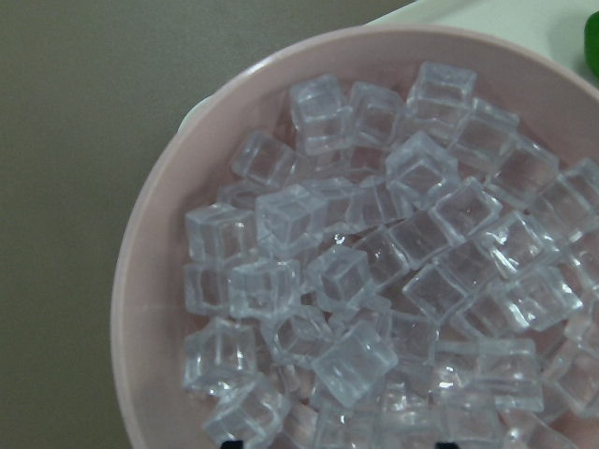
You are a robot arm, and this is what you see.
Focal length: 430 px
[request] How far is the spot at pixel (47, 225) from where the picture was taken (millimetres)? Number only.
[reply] 244
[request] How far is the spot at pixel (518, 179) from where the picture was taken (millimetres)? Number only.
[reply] 191
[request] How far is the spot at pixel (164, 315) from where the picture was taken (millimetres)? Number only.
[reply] 168
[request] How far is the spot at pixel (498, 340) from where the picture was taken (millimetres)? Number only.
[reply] 180
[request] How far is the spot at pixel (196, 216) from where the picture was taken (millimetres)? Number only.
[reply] 176
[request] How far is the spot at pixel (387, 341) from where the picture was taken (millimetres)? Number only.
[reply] 181
